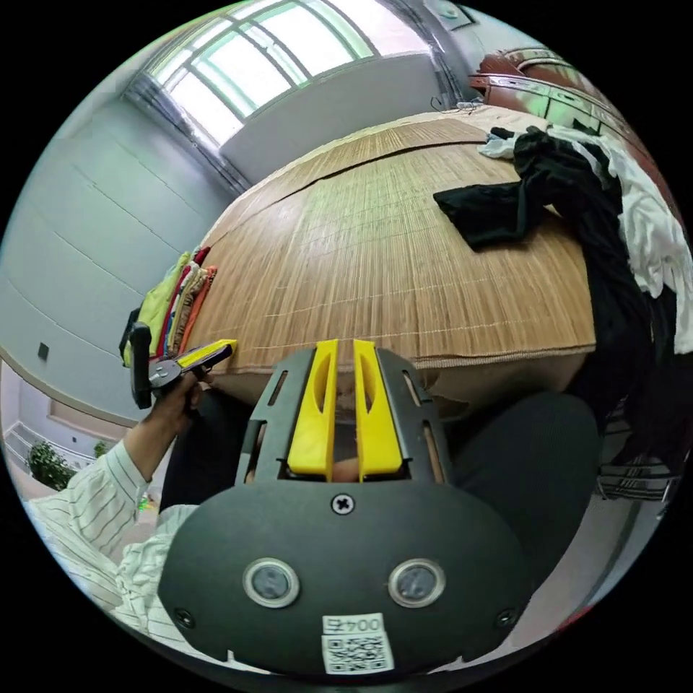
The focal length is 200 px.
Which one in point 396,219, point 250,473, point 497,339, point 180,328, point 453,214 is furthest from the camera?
point 180,328

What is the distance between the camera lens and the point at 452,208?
0.825 feet

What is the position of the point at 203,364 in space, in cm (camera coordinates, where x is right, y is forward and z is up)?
(-26.8, 31.6, -2.2)

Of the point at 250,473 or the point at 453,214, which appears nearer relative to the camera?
the point at 250,473

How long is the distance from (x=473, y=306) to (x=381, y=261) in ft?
0.548

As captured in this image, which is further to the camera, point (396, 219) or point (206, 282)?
point (206, 282)

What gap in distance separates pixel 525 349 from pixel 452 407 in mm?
134

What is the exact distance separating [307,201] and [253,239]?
23.2 centimetres

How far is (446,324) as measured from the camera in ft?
0.748

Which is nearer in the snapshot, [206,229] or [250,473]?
[250,473]

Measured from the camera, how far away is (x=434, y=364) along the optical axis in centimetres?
21.7

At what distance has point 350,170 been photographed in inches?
22.19

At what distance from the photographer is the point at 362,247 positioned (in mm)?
348

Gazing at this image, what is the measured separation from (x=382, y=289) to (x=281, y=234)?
42.5 centimetres

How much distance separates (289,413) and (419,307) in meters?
0.228

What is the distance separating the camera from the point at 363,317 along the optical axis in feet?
0.931

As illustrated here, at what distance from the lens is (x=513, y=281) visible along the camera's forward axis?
20.3 cm

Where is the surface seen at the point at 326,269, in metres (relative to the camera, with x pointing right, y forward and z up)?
(-0.041, 0.364, 0.157)

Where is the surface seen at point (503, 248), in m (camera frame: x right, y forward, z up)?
(0.232, 0.225, 0.154)

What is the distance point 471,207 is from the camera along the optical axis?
0.773 ft

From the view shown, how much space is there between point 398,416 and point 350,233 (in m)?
0.413

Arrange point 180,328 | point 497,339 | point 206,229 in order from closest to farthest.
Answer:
point 497,339
point 180,328
point 206,229

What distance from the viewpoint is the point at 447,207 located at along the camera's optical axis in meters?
0.262
